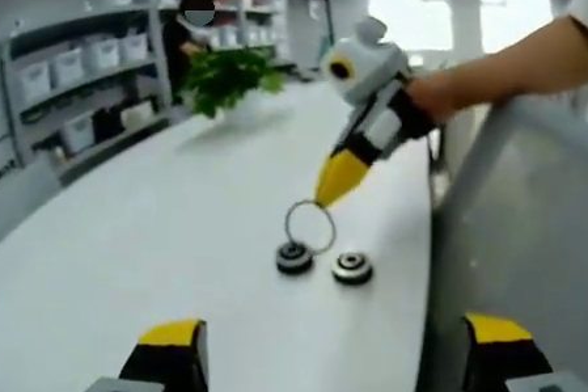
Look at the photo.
[request] If the small metal wheel at (x=351, y=270) is struck on the side facing away from the green plant at (x=220, y=79), which way does it get knocked from the camera's view, left or right?
A: right
B: left
[reply] B
[request] If this image were rotated a full 360 degrees, on which side of the small metal wheel at (x=351, y=270) would the green plant at (x=220, y=79) be, left or right?
A: left
B: right
[reply] A
[request] For a time-of-flight sensor at the lens, would the green plant at (x=220, y=79) or the small metal wheel at (x=351, y=270) return its echo later? Choose the green plant at (x=220, y=79) or the small metal wheel at (x=351, y=270).
A: the small metal wheel
B: the green plant
[reply] B
[request] If two balls were rolled at equal speed straight from the camera, one to the green plant at (x=220, y=79) and one to the small metal wheel at (x=351, y=270), which object would be hit later, the green plant at (x=220, y=79) or the small metal wheel at (x=351, y=270)?
A: the green plant
B: the small metal wheel
[reply] A
